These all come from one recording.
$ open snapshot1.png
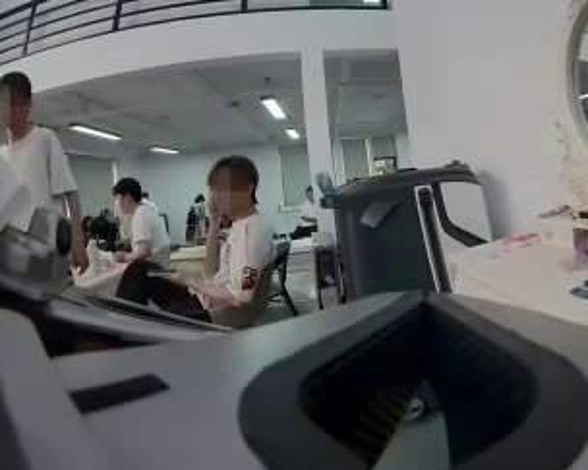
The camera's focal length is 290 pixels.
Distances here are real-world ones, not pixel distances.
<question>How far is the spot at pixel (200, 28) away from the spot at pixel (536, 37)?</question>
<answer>Roughly 2.90 metres.</answer>
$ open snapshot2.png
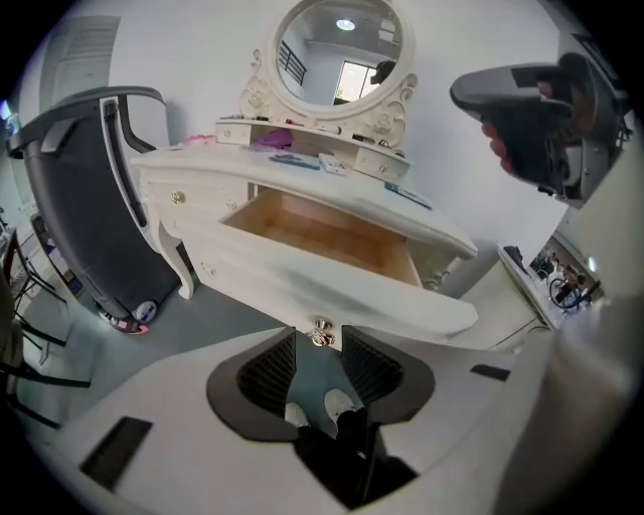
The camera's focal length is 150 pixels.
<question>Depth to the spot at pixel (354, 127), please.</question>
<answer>Estimated at 0.44 metres.</answer>
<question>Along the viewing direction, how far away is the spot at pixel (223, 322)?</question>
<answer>The camera is 0.68 metres from the spot at pixel (223, 322).</answer>
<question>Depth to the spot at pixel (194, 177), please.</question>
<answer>0.25 metres or so.</answer>
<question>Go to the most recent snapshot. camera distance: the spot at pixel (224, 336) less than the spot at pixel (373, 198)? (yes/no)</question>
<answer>no</answer>
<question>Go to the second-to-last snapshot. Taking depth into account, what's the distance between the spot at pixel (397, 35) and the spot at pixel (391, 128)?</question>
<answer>My estimate is 2.64 metres.</answer>
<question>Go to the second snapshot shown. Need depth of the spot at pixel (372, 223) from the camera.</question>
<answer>Its depth is about 0.23 metres.</answer>
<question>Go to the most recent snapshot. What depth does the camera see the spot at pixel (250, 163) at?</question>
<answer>It's roughly 0.25 metres from the lens.</answer>
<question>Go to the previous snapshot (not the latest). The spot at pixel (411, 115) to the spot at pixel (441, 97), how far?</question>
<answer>Around 0.73 metres, point to point.</answer>
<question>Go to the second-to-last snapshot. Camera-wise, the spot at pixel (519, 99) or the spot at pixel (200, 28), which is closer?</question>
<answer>The spot at pixel (519, 99) is the nearer one.</answer>
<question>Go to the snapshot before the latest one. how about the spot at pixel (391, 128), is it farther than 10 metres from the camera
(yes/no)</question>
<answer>no</answer>
